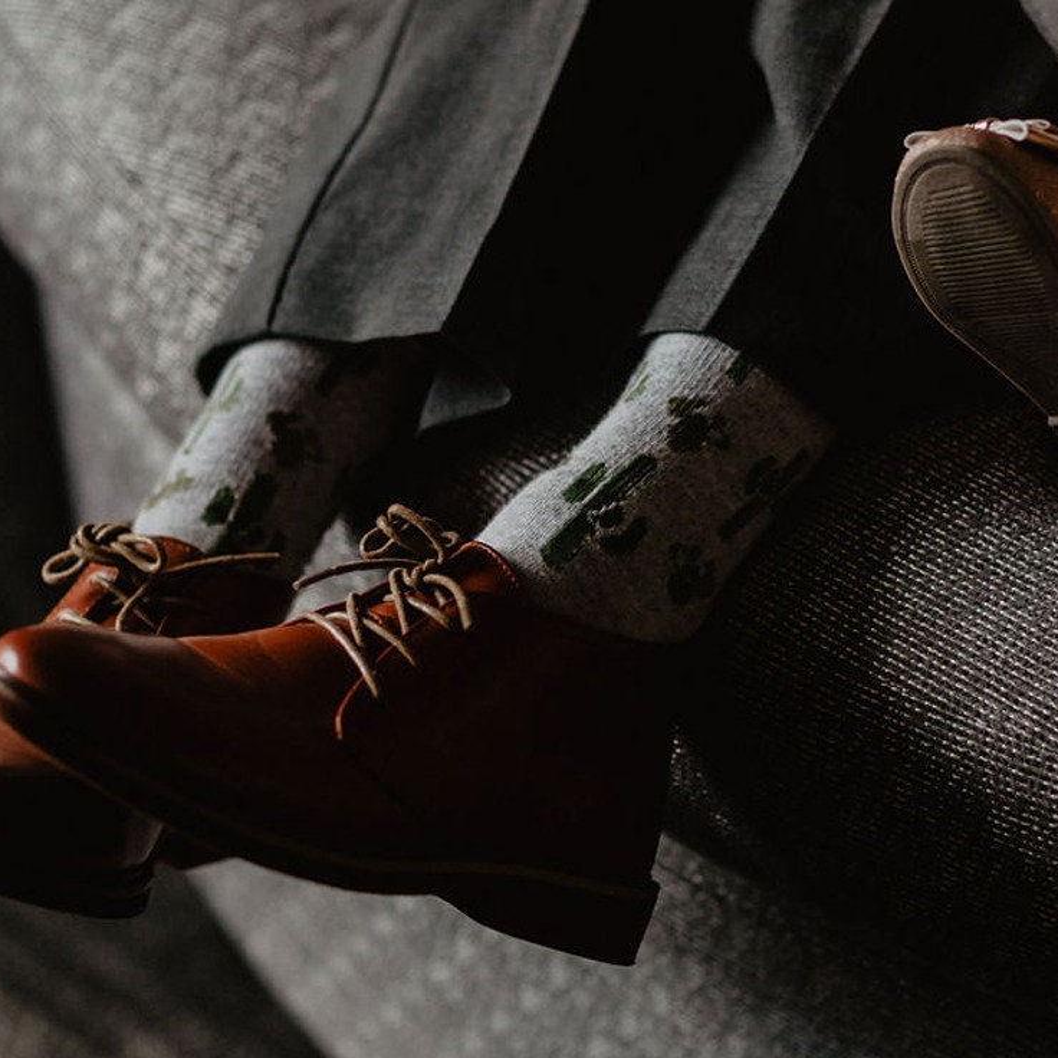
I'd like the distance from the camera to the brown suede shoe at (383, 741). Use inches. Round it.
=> 25 inches from the camera.
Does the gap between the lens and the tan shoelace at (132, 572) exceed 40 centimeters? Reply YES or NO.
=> YES
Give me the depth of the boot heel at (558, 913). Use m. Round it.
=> I'd say 0.66 meters.
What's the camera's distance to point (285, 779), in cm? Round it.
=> 61 centimeters, roughly.
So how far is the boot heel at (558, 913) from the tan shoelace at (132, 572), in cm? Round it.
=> ~16 centimeters
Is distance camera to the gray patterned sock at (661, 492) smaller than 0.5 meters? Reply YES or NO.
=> NO
